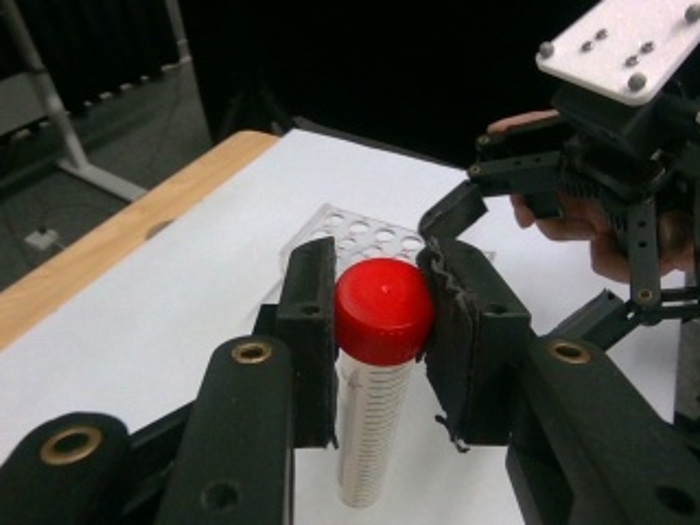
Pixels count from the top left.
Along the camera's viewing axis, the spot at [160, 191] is 614mm out.
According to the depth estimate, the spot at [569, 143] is 237mm from the camera.
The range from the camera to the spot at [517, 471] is 74mm.
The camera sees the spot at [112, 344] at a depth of 407mm.
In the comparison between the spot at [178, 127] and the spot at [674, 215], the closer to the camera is the spot at [674, 215].
